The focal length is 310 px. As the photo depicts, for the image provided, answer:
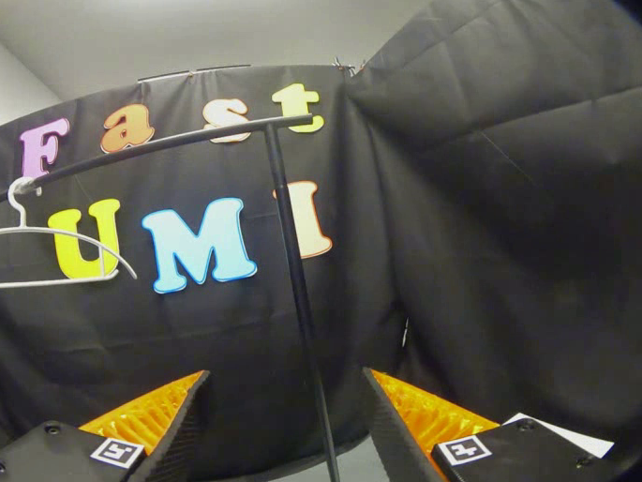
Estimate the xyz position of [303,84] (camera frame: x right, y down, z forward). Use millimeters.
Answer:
(-61, -827, 1222)

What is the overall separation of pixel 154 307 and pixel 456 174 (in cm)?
107.2

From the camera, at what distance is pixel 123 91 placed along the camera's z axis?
3.143 feet

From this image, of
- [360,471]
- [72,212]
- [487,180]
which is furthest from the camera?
[360,471]

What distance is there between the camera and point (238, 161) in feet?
3.531

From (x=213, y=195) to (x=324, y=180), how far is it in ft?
1.446

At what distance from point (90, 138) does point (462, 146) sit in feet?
4.398

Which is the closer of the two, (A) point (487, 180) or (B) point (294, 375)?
(A) point (487, 180)

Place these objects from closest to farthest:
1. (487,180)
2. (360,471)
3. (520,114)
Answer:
(520,114) < (487,180) < (360,471)

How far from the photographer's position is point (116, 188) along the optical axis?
902 millimetres

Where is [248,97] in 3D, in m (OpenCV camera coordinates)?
(-0.294, -0.709, 1.138)

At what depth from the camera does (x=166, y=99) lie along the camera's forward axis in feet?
3.355

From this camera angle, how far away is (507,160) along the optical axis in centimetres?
57.6

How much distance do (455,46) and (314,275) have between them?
39.39 inches

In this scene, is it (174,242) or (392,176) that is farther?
(392,176)

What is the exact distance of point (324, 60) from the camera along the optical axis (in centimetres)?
239.8

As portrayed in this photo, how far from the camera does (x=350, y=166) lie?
1199mm

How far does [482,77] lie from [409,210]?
0.597 metres

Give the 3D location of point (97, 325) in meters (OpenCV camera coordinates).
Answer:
(-0.781, 0.342, 0.803)

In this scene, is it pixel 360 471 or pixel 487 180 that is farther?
pixel 360 471

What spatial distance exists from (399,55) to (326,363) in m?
1.355

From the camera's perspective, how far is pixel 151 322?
2.899ft

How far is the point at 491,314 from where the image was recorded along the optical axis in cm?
68.8
